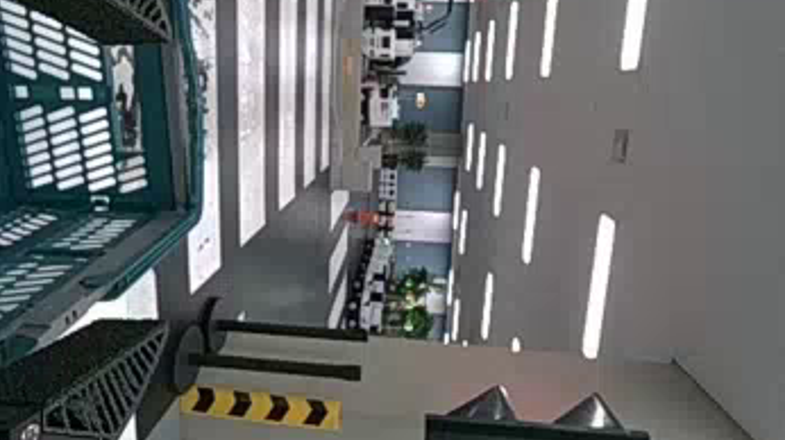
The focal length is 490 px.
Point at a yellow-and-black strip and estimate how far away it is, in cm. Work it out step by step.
Pixel: (293, 411)
Endpoints: (183, 398), (338, 416)
Span in the image = √((338 - 183)² + (416 - 398)²) = 156 px
Physical span ≈ 78.0 cm
Depth = focal length × physical span / span in the image = 490 × 78.0 / 156 = 245.0 cm
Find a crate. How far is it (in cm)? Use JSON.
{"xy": [73, 178], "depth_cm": 39.3}
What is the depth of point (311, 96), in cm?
507.6
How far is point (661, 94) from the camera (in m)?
3.228
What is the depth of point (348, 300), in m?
9.262
